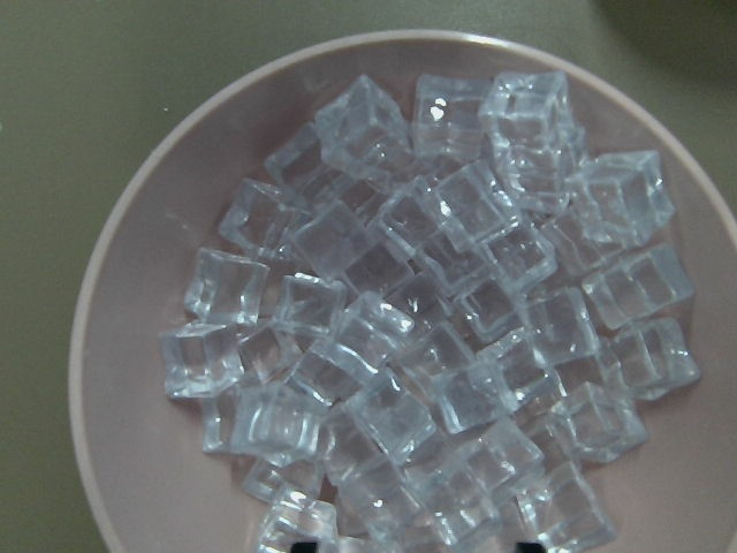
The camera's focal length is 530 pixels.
Relative to the settled cube at pixel (198, 350), is the ice at pixel (446, 127) on the left or the right in the image?
(a) left (b) right
Answer: b
Would the robot find the settled cube at pixel (198, 350) narrow enough for its fingers, which open to 40 millimeters?
(a) No (b) Yes
Answer: b
which way does the ice at pixel (446, 127) move in the image to get to the settled cube at pixel (198, 350), up or down?
(a) up (b) down
Answer: b
Do you think the ice at pixel (446, 127) is too wide for the gripper fingers if they open to 50 millimeters?
(a) Yes (b) No
Answer: b
